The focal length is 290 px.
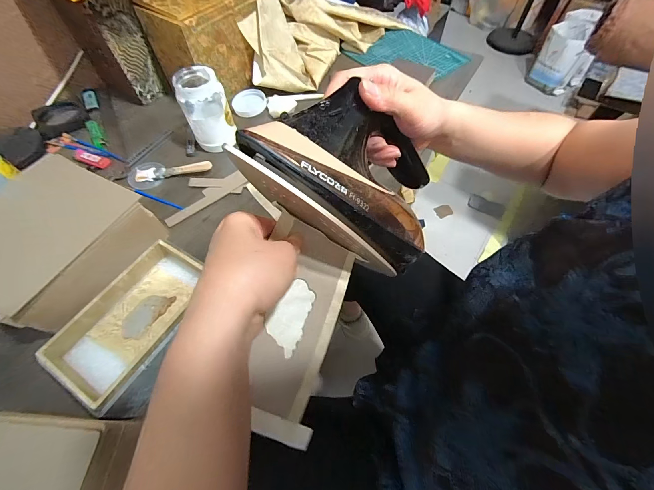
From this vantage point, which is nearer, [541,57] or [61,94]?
[61,94]

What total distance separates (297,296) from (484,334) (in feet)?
0.532

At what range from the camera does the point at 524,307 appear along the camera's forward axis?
0.722ft

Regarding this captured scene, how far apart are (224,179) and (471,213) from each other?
118.6 centimetres

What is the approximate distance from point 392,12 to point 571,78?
50.02 inches

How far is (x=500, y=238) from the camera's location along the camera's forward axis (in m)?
1.276

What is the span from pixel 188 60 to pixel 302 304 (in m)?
0.544

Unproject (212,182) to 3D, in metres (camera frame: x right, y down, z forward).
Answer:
(-0.201, -0.109, 0.516)

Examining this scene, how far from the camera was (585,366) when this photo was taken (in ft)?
0.526

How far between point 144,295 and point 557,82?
233.7 cm

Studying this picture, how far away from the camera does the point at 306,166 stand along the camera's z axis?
0.203 meters

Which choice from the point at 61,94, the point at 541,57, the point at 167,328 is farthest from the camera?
the point at 541,57

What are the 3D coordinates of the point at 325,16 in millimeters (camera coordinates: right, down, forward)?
(-3, -532, 681)

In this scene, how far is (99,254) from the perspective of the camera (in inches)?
14.78

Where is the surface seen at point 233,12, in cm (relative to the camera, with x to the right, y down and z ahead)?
(-17.6, -43.5, 54.9)

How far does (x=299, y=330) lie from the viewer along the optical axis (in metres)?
0.252

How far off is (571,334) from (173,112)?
717mm

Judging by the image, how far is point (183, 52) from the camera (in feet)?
1.754

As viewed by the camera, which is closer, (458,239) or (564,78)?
(458,239)

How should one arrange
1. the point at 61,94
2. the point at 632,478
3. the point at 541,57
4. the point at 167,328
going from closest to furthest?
1. the point at 632,478
2. the point at 167,328
3. the point at 61,94
4. the point at 541,57

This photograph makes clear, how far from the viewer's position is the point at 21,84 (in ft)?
1.867

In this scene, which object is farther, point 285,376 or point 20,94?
point 20,94

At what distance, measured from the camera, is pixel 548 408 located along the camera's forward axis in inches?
6.57
